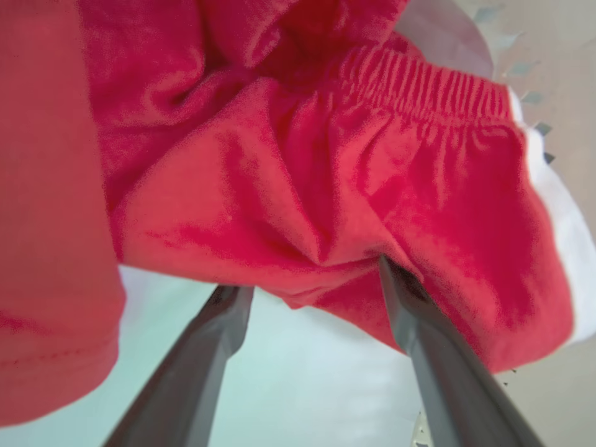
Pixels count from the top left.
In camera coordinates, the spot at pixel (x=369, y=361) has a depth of 16.2 cm.
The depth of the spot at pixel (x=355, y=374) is 15.9 cm.
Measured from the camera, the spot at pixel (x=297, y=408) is 14.9 cm away.
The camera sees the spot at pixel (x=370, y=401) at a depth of 15.9 cm.
